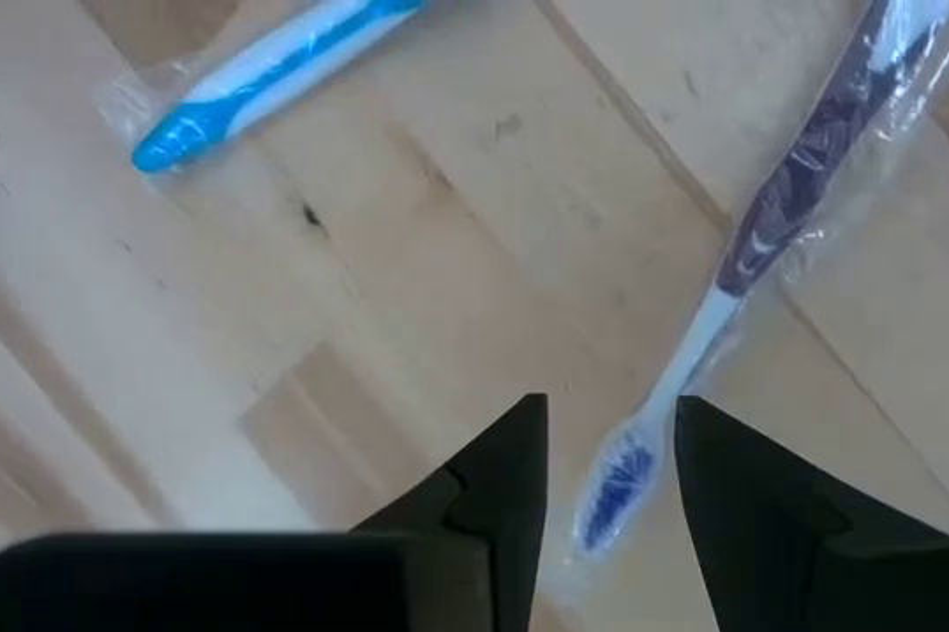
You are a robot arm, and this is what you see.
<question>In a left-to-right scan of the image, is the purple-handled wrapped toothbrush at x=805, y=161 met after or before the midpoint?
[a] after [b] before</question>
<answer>a</answer>
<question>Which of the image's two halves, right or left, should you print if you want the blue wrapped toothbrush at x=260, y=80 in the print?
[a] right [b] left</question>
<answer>b</answer>
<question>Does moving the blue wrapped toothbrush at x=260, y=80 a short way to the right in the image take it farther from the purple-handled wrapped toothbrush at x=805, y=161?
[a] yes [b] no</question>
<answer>b</answer>
